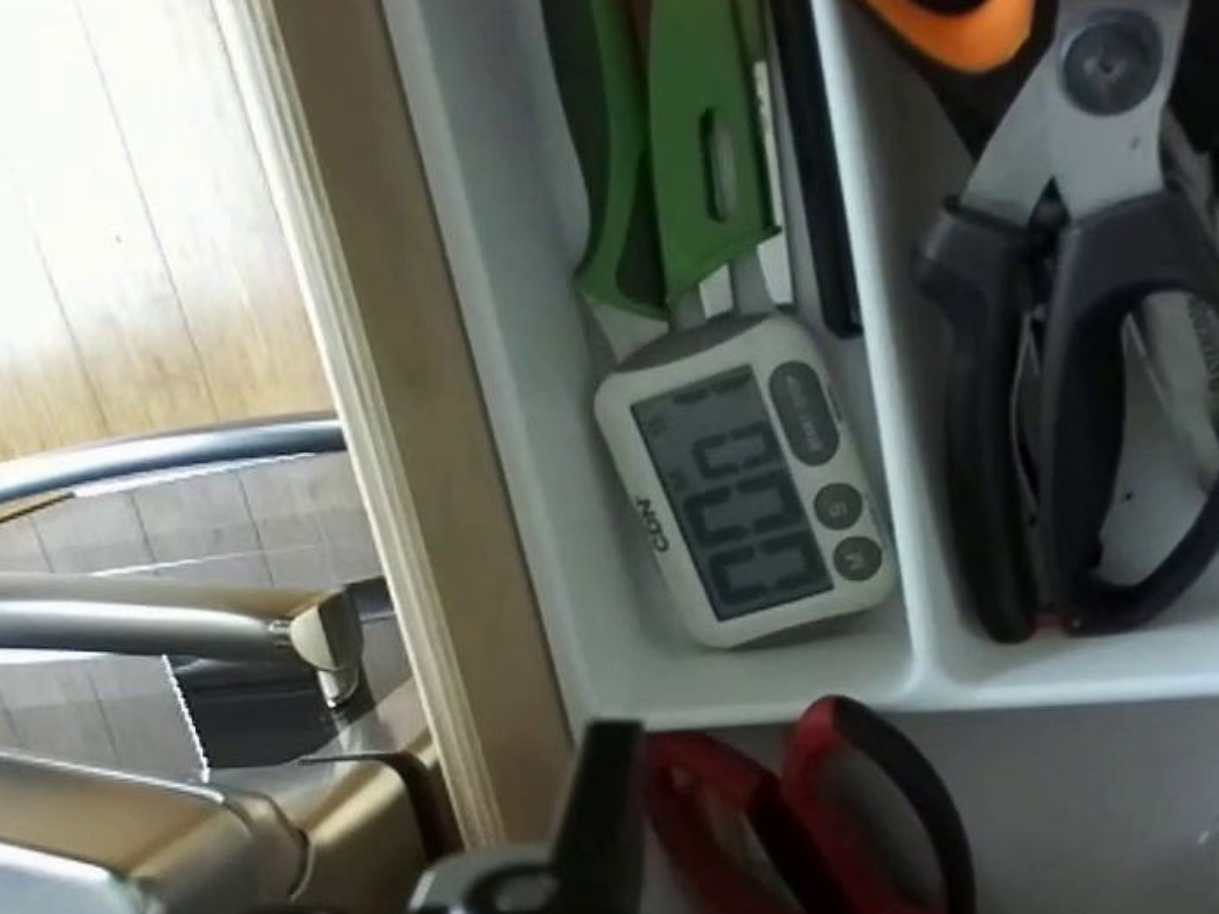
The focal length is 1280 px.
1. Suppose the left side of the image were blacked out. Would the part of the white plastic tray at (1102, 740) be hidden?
no
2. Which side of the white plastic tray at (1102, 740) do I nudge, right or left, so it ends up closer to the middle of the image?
right
